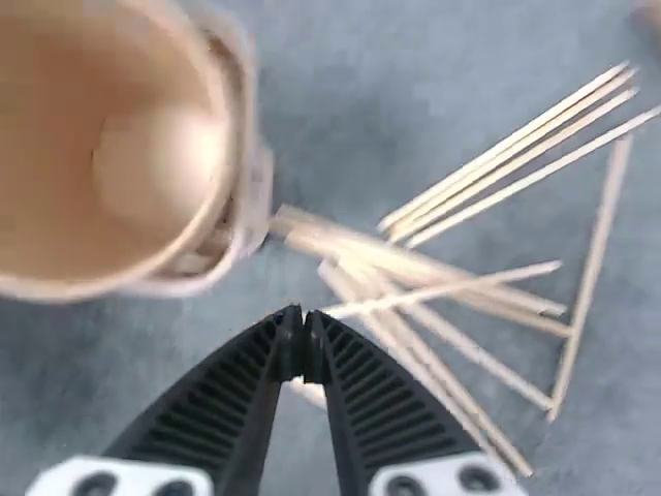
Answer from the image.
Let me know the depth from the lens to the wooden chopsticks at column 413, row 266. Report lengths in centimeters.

28.7 cm

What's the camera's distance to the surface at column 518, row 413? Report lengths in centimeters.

30.0 cm

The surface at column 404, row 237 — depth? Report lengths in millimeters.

288 mm

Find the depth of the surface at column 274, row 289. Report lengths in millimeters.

286 mm

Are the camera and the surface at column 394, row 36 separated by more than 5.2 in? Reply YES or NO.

YES

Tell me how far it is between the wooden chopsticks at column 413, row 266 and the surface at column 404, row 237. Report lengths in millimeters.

19 mm

